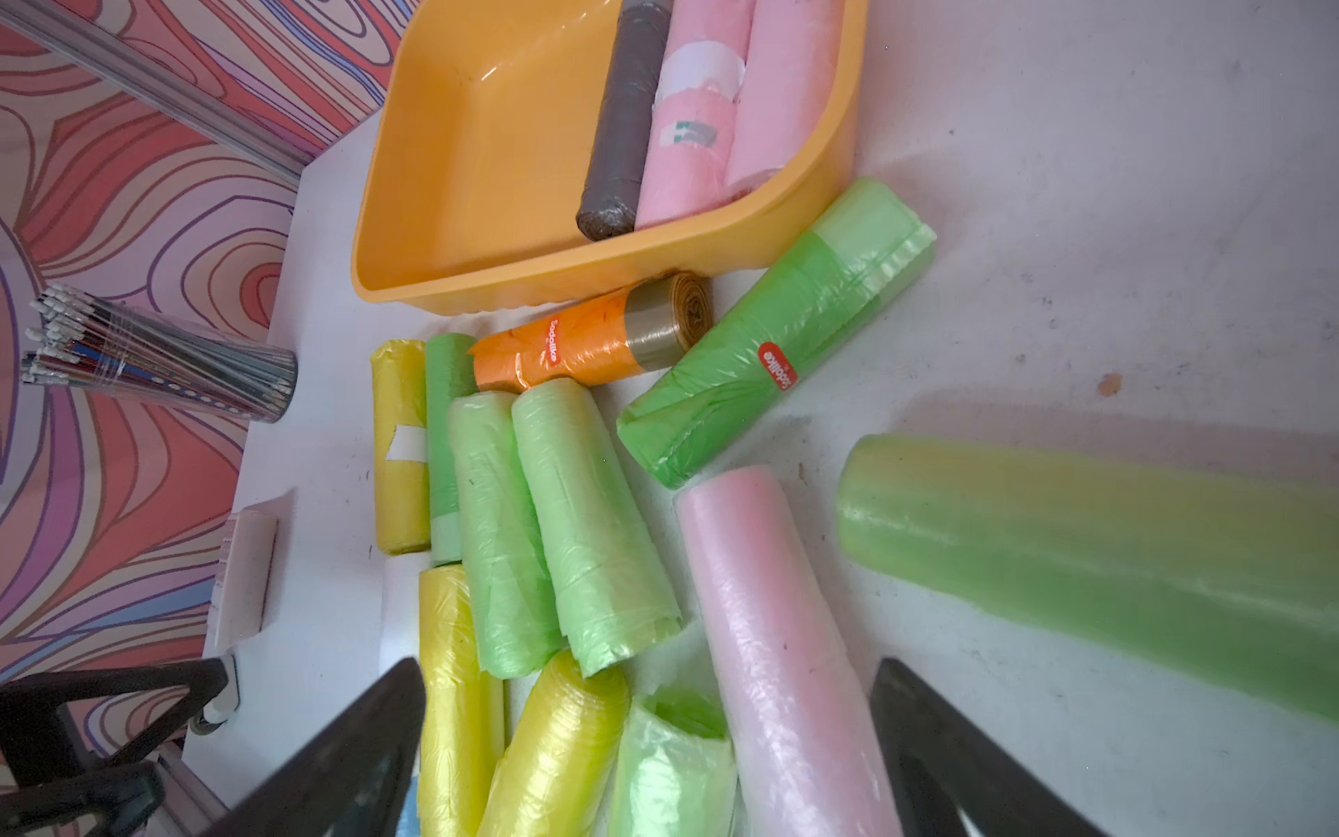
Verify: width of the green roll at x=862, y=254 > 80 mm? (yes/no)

No

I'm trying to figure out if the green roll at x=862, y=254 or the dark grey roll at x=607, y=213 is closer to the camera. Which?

The green roll

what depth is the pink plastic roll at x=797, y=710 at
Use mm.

164 mm

